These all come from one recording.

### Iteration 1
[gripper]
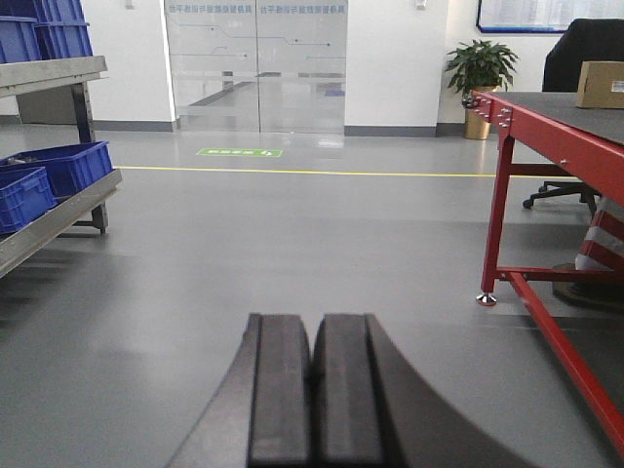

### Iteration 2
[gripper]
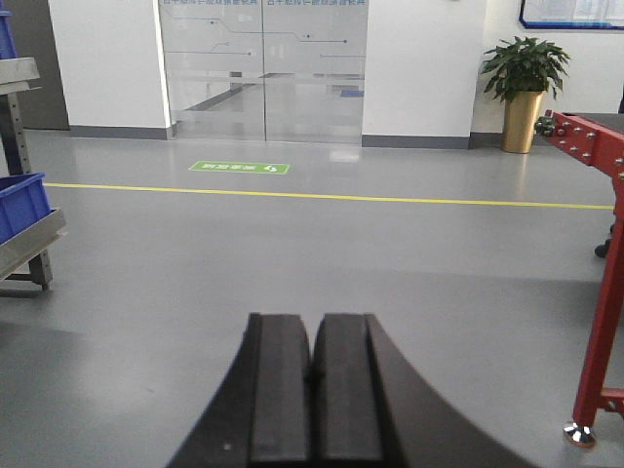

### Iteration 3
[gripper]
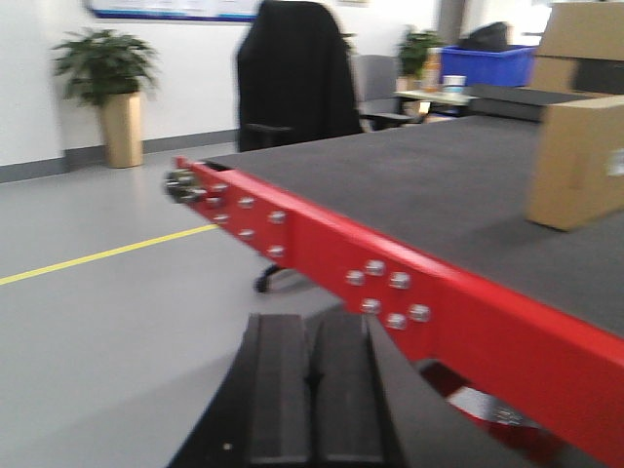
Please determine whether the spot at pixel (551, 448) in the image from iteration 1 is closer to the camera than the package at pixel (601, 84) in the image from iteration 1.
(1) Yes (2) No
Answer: 1
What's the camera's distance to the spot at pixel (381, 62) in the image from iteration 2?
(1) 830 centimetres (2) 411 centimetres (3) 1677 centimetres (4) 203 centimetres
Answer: 2
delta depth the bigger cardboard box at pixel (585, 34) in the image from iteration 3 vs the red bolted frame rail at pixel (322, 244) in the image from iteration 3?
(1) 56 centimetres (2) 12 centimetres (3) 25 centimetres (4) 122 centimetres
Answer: 1
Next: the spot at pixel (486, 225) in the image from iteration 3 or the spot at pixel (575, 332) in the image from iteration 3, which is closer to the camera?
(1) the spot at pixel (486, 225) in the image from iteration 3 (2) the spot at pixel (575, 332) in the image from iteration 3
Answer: 2
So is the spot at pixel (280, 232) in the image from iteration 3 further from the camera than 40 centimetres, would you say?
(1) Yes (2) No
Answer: 1
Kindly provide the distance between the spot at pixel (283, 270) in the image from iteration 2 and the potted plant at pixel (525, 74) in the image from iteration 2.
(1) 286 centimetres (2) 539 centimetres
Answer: 1
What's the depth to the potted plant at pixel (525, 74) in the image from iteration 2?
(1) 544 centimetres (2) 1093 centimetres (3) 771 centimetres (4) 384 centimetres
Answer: 4
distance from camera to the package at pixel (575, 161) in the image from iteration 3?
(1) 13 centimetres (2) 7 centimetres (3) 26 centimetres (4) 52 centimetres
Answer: 4
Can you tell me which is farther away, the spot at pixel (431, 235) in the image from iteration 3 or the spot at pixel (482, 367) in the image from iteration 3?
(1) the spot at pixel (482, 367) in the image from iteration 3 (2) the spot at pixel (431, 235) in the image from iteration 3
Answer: 2
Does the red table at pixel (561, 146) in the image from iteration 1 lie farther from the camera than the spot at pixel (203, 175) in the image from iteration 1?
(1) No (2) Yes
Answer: 1
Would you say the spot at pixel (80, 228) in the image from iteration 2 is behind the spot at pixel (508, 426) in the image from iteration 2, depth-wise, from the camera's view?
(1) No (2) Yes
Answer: 2
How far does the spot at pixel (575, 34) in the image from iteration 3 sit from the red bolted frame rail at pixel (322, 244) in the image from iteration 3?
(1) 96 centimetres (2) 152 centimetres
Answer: 1
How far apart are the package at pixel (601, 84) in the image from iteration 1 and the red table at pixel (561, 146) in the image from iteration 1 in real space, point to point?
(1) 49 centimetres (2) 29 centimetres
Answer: 1
